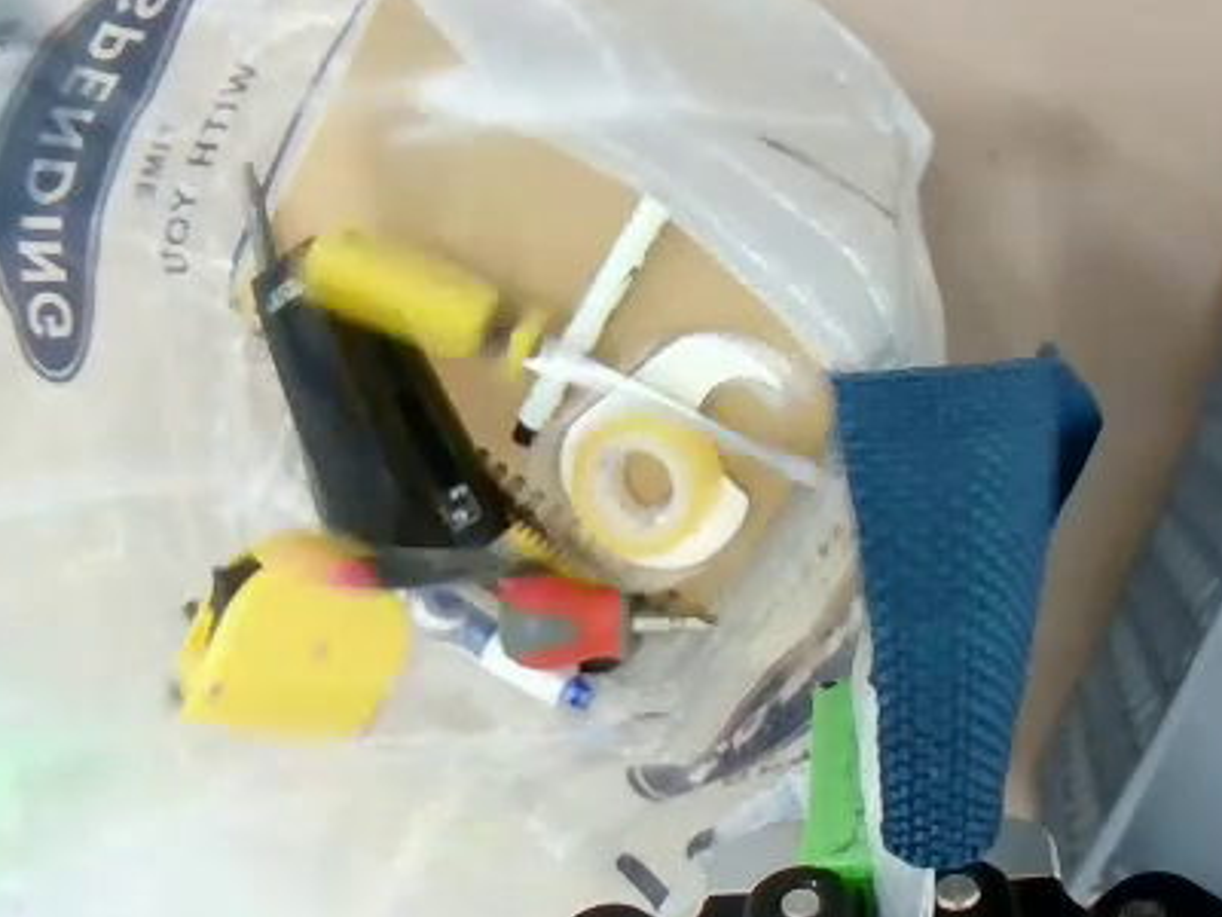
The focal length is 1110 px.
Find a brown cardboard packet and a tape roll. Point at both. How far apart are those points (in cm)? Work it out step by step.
Brown cardboard packet: at (511, 206), depth: about 34.9 cm
Tape roll: at (633, 527), depth: about 34.2 cm
Difference across the image: about 11.3 cm
Depth difference = 34.9 - 34.2 = 0.7 cm
Straight-line distance = sqrt(difference across the image^2 + depth difference^2) = sqrt(11.3^2 + 0.7^2) = 11.3 cm
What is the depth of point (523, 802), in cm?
36.8
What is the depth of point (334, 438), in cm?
32.3
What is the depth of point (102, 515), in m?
0.368
